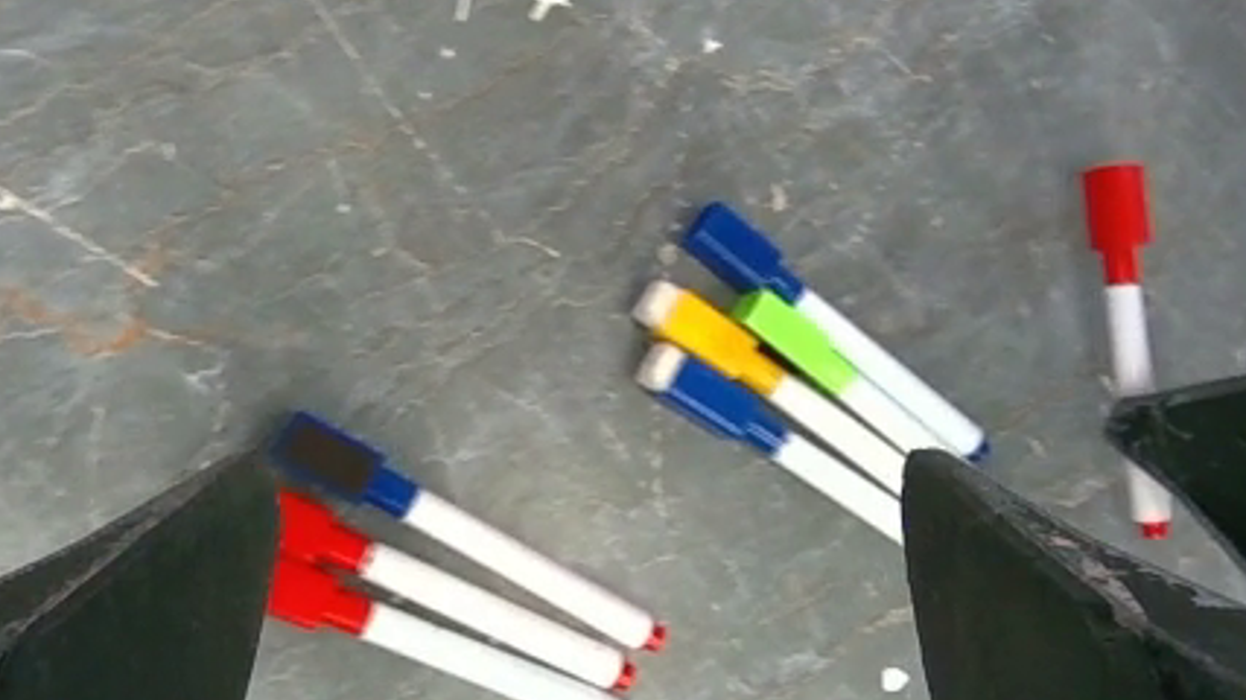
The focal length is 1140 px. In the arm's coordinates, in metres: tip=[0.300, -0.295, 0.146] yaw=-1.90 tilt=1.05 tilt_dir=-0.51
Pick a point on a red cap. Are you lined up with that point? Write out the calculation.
Red cap: at (1113, 185)
Spot straight below the gripper: (426, 483)
Error right in the image: about 0.193 m
Error up in the image: about 0.084 m
Image right, in the arm's axes = (cos(yaw), sin(yaw)) = (cos(-1.90), sin(-1.90)) = (-0.323, -0.946)
Image up, in the arm's axes = (-sin(yaw), cos(yaw)) = (0.946, -0.323)
Move = error right * image right + error up * image up = 0.193 * (-0.323, -0.946) + 0.084 * (0.946, -0.323) = (0.017, -0.210) m
Goal = tip + move = (0.300, -0.295) + (0.017, -0.210) = (0.317, -0.505) m
Length of the move = sqrt(0.017^2 + (-0.210)^2) = 0.211 m
Lined up (within 0.02 m)? 0.211 >= 0.02, so no
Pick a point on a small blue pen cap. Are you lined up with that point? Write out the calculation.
Small blue pen cap: at (716, 240)
Spot straight below the gripper: (426, 483)
Error right in the image: about 0.071 m
Error up in the image: about 0.061 m
Image right, in the arm's axes = (cos(yaw), sin(yaw)) = (cos(-1.90), sin(-1.90)) = (-0.323, -0.946)
Image up, in the arm's axes = (-sin(yaw), cos(yaw)) = (0.946, -0.323)
Move = error right * image right + error up * image up = 0.071 * (-0.323, -0.946) + 0.061 * (0.946, -0.323) = (0.035, -0.087) m
Goal = tip + move = (0.300, -0.295) + (0.035, -0.087) = (0.335, -0.382) m
Length of the move = sqrt(0.035^2 + (-0.087)^2) = 0.094 m
Lined up (within 0.02 m)? 0.094 >= 0.02, so no
